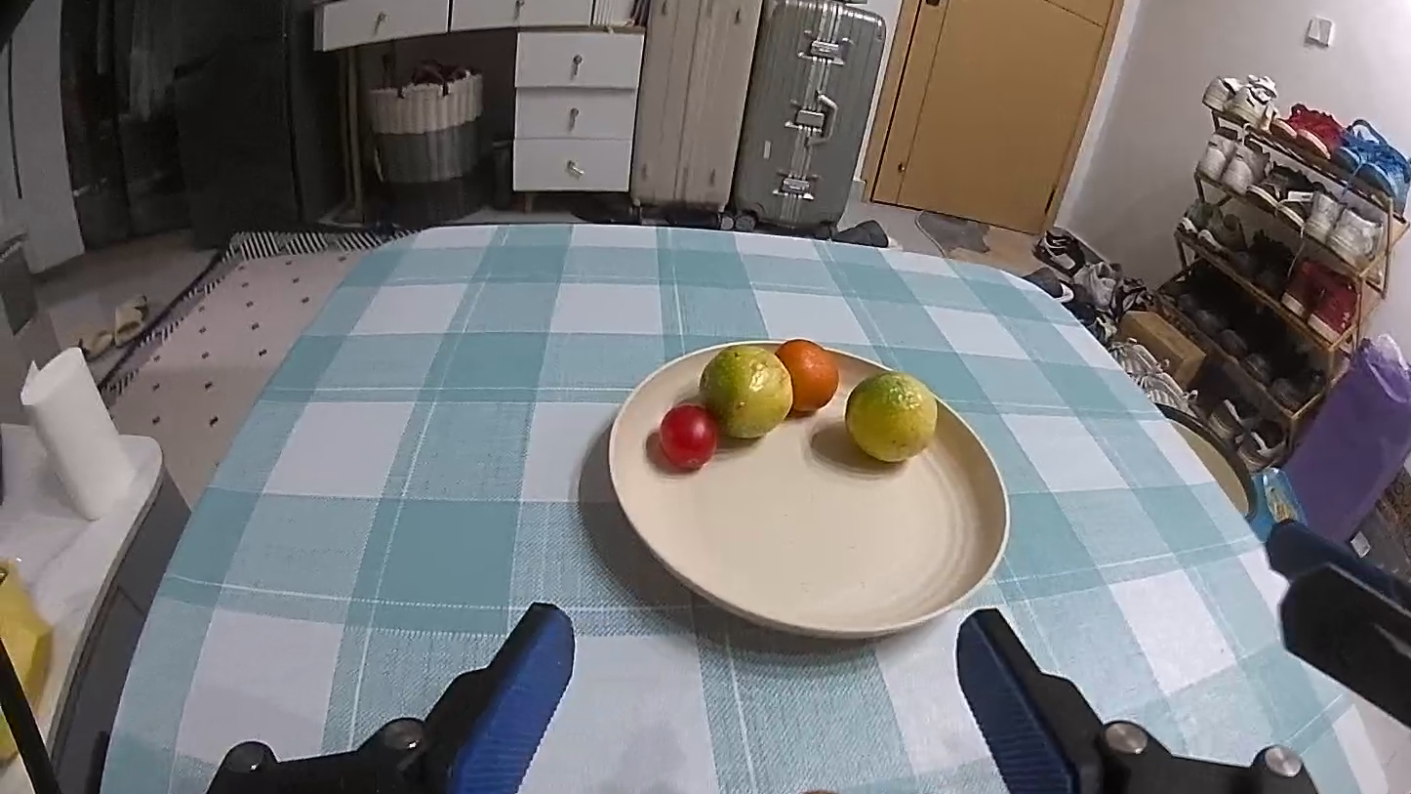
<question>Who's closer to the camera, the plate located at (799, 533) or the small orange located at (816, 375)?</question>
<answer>the plate</answer>
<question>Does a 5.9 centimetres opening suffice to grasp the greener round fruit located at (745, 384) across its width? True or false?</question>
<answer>true</answer>
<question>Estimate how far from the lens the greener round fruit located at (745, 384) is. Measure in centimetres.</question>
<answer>29.3 centimetres</answer>
